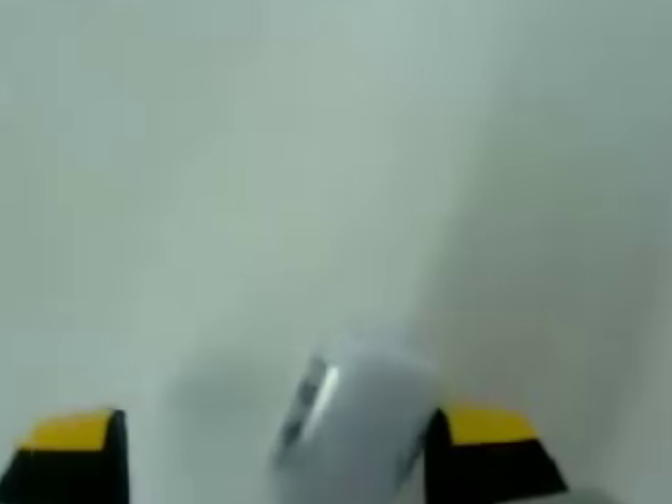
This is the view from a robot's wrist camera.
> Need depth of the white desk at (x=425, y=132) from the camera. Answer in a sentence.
In camera coordinates, the white desk at (x=425, y=132) has a depth of 5.6 inches.
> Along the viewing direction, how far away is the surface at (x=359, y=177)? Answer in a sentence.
Judging by eye, the surface at (x=359, y=177) is 5.6 inches from the camera.
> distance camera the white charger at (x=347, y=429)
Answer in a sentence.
Along the camera's viewing axis, the white charger at (x=347, y=429) is 3.9 inches out.
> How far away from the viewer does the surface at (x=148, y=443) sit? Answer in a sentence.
The camera depth at the surface at (x=148, y=443) is 5.4 inches.
